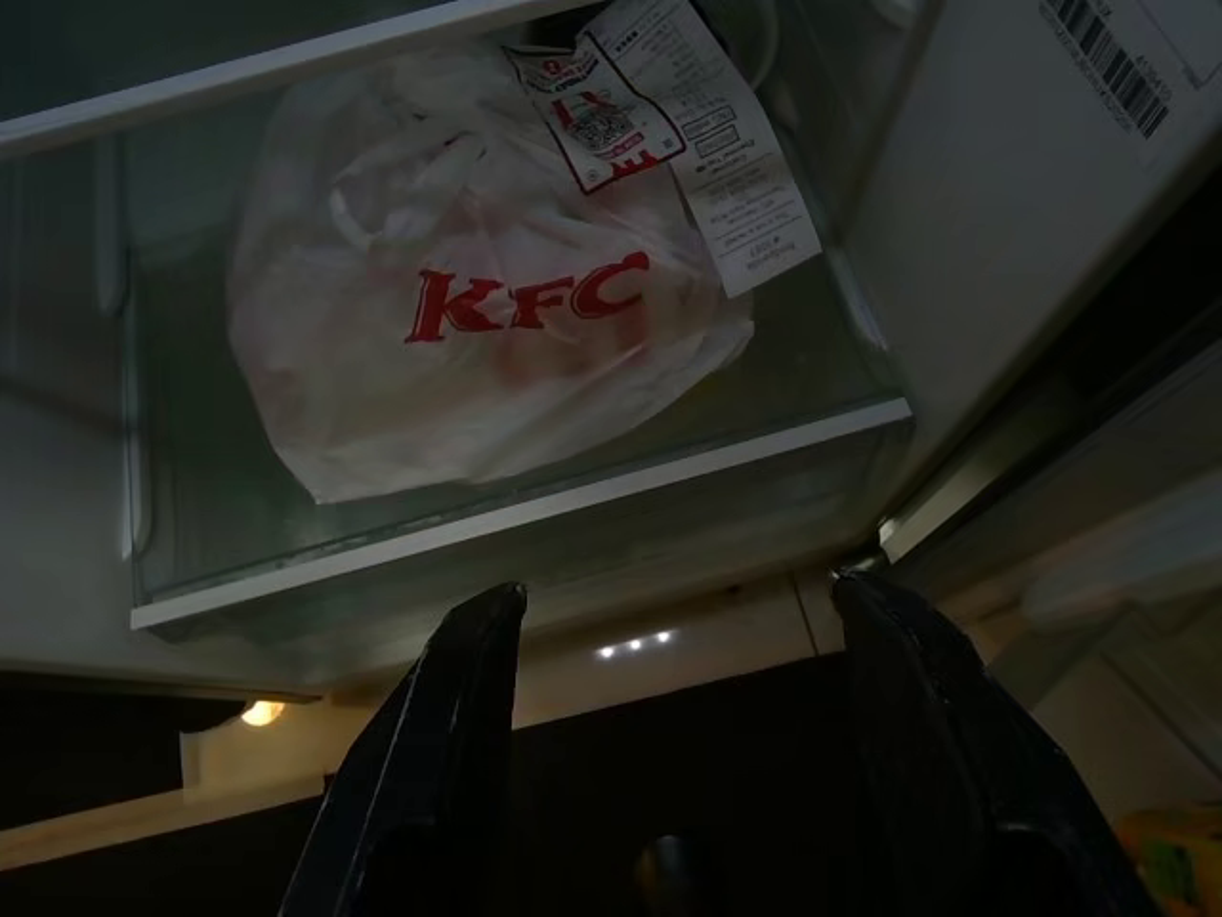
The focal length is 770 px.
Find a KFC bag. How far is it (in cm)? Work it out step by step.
Position in the image: (447, 316)
Opposite edges: (231, 335), (679, 193)
Size in pixels = √((679 - 231)² + (335 - 193)²) = 470 px
Actual size ≈ 20.4 cm
Depth = focal length · actual size / size in pixels = 770 · 20.4 / 470 = 33.4 cm
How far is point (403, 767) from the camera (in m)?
0.072
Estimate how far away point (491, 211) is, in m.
0.316
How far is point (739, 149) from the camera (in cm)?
34.1
